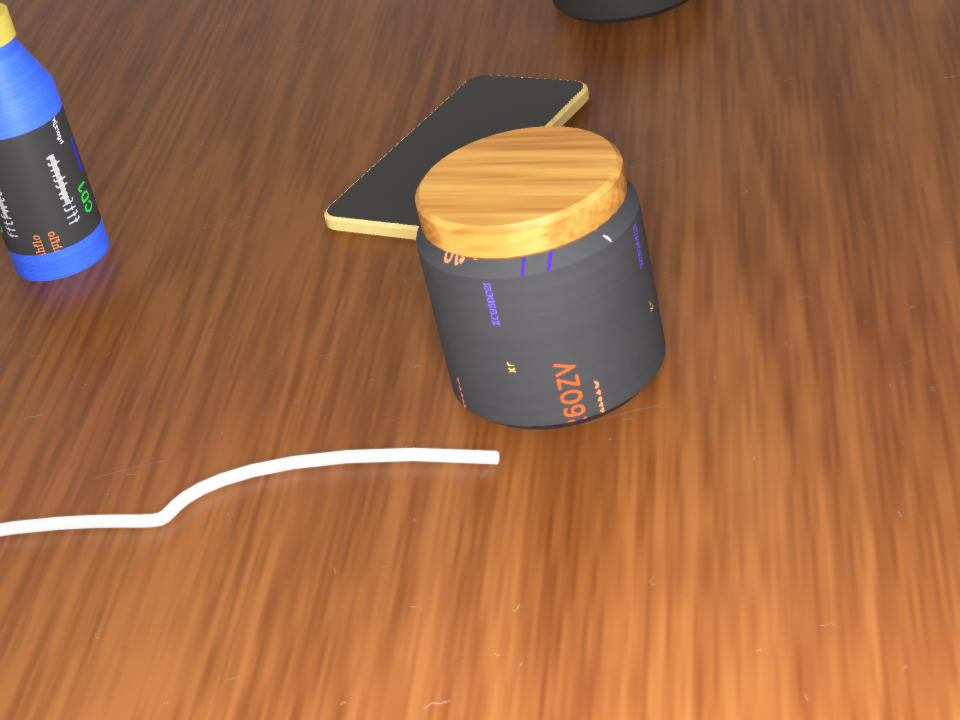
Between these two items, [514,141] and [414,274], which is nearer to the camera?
[514,141]

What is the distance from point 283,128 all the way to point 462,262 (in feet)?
1.156

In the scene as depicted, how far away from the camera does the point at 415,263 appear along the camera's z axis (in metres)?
0.950

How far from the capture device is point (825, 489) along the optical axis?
0.745 metres

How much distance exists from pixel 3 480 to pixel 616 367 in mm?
268

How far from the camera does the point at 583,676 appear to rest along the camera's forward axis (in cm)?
68.7

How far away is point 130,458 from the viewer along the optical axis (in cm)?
85.9

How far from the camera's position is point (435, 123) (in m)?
1.052

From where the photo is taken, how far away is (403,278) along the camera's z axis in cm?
94.0

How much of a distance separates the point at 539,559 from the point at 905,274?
0.221m

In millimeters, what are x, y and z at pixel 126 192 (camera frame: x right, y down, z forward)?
(-187, -89, 1078)

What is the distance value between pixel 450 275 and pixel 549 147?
70 mm

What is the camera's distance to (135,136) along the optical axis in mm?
1136

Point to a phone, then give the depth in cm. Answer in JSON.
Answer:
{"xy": [443, 134], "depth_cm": 104.0}

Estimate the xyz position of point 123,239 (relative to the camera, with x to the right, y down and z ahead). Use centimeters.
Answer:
(-18.1, -6.1, 103.2)

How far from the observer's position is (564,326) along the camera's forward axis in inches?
30.76

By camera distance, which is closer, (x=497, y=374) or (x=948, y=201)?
(x=497, y=374)

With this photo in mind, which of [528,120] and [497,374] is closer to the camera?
[497,374]
